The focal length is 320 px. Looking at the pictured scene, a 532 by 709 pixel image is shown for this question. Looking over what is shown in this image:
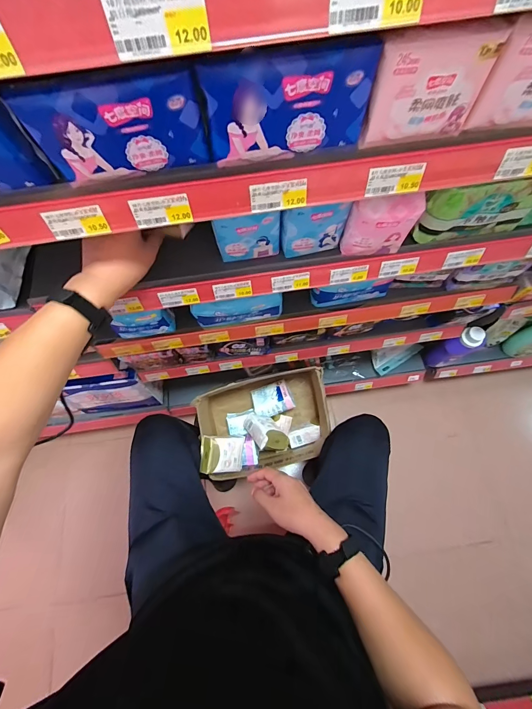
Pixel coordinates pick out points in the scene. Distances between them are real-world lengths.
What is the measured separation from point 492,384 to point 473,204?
1.033 metres

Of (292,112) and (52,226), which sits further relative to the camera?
(52,226)

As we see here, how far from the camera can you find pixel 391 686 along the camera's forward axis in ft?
1.182

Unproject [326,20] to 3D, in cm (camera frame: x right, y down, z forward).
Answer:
(3.9, -21.3, 20.2)

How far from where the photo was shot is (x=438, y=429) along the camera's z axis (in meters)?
1.328

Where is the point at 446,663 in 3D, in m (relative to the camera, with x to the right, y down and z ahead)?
(0.204, 0.350, 0.358)

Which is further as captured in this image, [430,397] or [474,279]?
[430,397]

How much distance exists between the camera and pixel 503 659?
45.59 inches

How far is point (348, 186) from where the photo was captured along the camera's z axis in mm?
340

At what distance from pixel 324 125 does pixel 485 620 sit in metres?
1.729

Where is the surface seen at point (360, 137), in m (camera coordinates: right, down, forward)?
(0.092, -0.210, 0.306)

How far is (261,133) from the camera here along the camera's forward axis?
0.925ft

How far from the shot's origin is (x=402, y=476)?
151.9cm

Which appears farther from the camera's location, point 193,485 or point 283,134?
point 193,485

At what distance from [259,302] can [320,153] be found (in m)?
0.271

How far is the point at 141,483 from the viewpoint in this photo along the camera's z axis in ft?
2.054

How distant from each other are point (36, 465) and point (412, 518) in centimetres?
155.3

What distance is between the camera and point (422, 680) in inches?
13.63

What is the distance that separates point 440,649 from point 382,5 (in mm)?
604

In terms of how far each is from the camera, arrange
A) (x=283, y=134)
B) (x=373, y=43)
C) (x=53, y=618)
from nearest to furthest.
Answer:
1. (x=373, y=43)
2. (x=283, y=134)
3. (x=53, y=618)

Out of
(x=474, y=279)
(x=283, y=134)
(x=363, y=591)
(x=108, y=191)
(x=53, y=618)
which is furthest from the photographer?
(x=53, y=618)

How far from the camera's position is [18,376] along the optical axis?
313mm

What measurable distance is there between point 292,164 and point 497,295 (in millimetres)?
591
